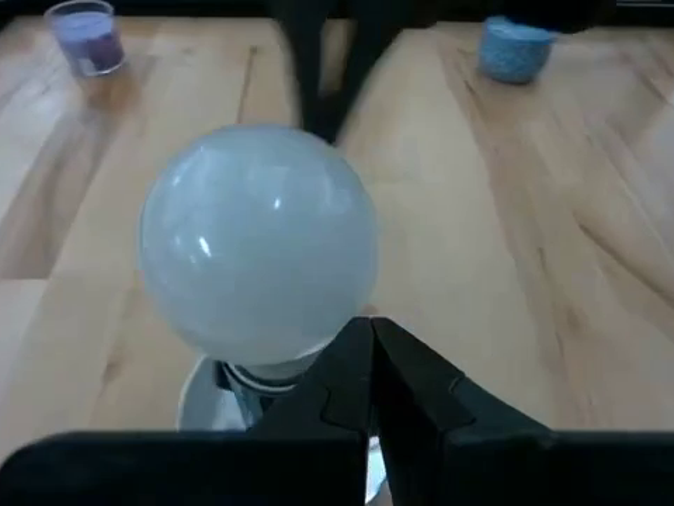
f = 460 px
[INFO] the bulb at <261, 239> depth (from camera): 3.7 inches
[INFO] camera-to-small purple cup at <87, 35> distance: 14.2 inches
[INFO] true distance the bulb at <261, 239> to the small purple cup at <87, 35>: 14.5 inches
[INFO] the point at <124, 406> z-depth: 8.1 inches
